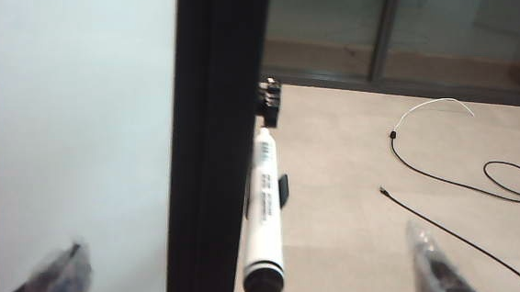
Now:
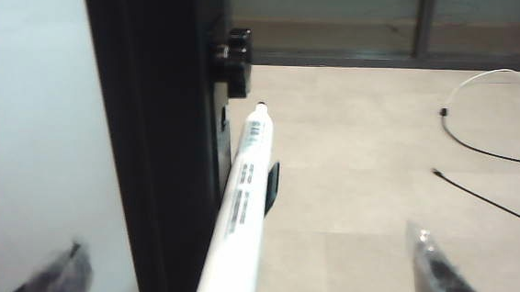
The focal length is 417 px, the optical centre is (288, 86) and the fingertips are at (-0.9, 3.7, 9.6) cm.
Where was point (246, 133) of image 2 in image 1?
[259, 151]
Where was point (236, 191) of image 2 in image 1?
[261, 193]
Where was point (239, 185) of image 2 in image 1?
[262, 188]
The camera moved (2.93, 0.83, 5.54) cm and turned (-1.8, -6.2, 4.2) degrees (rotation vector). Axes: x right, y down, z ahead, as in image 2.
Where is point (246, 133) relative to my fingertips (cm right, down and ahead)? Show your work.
In image 1: (259, 151)
Lens distortion: small
Corrected for the turn = (259, 151) rotated by (1.8, 6.2, -4.2) degrees = (309, 138)
Shift in x = 309 − 246 = 63 px
Pixels from centre = 309 − 288 = 21 px
Depth = (focal length × move right − pixels from centre × move ahead) / shift = (417 × 2.93 − 21 × 5.54) / 63 = (1221.81 − 116.34) / 63 = 1105.47 / 63 = 17.5 cm
Right of the camera = (x − centre x) × depth / focal length = (246 − 288) × 17.5 / 417 = -1.8 cm
Down from the camera = (y − centre y) × depth / focal length = (133 − 86) × 17.5 / 417 = 2.0 cm
From the fingertips = (right, down, depth) − fingertips = (-1.8, 2.0, 17.5) − (-0.9, 3.7, 9.6) = (-0.9, -1.7, 7.9) cm
Between the fingers? no
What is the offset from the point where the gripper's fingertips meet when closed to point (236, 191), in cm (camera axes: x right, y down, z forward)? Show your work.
In image 1: (261, 193)
Lens distortion: small
Corrected for the turn = (261, 193) rotated by (1.8, 6.2, -4.2) degrees = (314, 179)
Shift in x = 314 − 236 = 78 px
Pixels from centre = 314 − 288 = 26 px
Depth = (focal length × move right − pixels from centre × move ahead) / shift = (417 × 2.93 − 26 × 5.54) / 78 = (1221.81 − 144.04) / 78 = 1077.77 / 78 = 13.8 cm
Right of the camera = (x − centre x) × depth / focal length = (236 − 288) × 13.8 / 417 = -1.7 cm
Down from the camera = (y − centre y) × depth / focal length = (191 − 86) × 13.8 / 417 = 3.5 cm
From the fingertips = (right, down, depth) − fingertips = (-1.7, 3.5, 13.8) − (-0.9, 3.7, 9.6) = (-0.8, -0.2, 4.2) cm
Between the fingers? no
